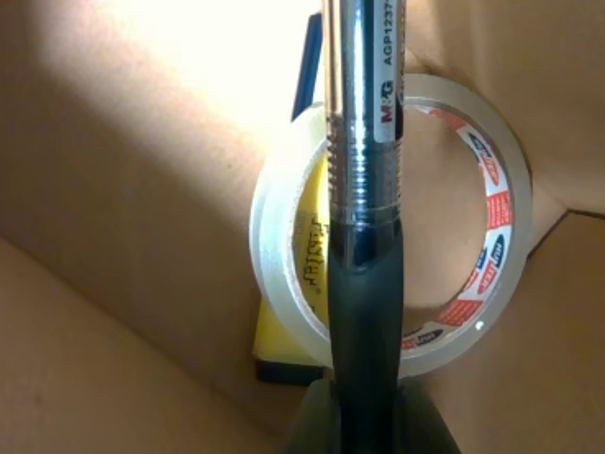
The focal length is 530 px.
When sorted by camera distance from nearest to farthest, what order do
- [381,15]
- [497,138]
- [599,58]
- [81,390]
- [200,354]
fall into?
[381,15]
[599,58]
[81,390]
[497,138]
[200,354]

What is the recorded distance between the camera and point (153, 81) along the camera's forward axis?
0.551 feet

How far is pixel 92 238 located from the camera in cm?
17.3

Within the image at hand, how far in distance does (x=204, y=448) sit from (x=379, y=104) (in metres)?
0.118

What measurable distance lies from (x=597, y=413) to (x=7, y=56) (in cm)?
18.7

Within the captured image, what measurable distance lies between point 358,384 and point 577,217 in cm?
13.1

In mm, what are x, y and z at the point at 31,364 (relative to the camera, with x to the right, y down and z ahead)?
(-62, 32, 130)

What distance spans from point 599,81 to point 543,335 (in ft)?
0.263

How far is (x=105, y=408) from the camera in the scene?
0.135m

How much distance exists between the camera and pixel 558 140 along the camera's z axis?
0.145 m

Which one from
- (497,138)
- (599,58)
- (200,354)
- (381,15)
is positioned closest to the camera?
(381,15)

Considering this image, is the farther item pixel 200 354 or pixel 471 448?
pixel 200 354

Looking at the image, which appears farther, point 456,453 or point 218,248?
point 218,248

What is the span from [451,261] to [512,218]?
0.026 metres

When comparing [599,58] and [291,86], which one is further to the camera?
[291,86]

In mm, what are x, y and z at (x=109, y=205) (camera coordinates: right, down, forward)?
(-59, -7, 172)

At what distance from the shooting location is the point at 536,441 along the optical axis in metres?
0.129

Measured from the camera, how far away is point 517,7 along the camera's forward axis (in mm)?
109

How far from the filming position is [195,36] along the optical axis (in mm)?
167

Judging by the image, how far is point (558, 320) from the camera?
6.02 inches

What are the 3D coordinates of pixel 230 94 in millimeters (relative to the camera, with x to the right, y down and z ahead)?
(-22, -42, 170)

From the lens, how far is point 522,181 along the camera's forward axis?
0.167 m

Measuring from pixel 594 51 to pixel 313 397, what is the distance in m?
0.086
